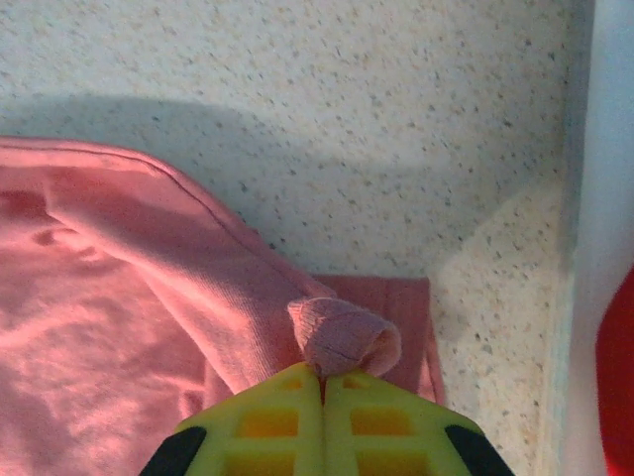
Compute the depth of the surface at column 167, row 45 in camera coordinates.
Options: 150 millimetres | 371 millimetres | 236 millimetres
236 millimetres
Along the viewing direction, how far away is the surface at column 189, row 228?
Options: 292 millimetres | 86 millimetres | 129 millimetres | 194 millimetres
194 millimetres
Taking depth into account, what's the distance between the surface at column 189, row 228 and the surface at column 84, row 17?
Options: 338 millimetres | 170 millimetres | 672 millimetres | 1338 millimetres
170 millimetres
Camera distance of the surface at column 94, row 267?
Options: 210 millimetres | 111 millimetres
210 millimetres
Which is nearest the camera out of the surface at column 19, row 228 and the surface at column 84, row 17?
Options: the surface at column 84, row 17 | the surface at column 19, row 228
the surface at column 19, row 228
